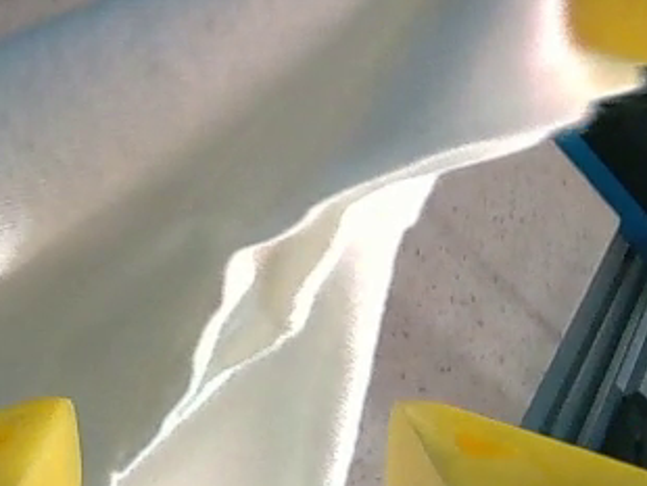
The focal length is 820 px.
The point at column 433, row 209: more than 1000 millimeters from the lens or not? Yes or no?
No.

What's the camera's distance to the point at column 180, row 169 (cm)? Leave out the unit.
9.0

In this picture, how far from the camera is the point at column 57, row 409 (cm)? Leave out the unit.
8.6

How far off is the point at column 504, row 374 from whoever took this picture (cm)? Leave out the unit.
50.6

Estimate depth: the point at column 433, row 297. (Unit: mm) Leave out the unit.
499

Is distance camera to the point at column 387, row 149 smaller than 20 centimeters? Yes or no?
Yes.

